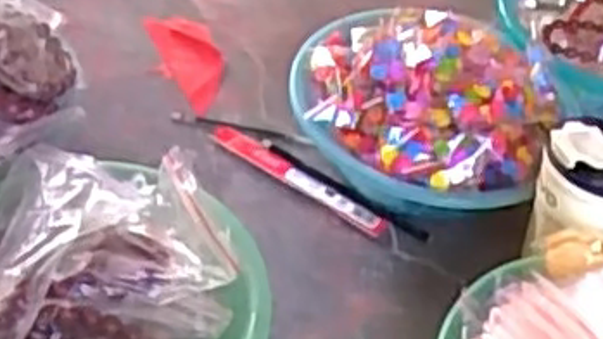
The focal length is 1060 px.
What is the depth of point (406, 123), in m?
0.83
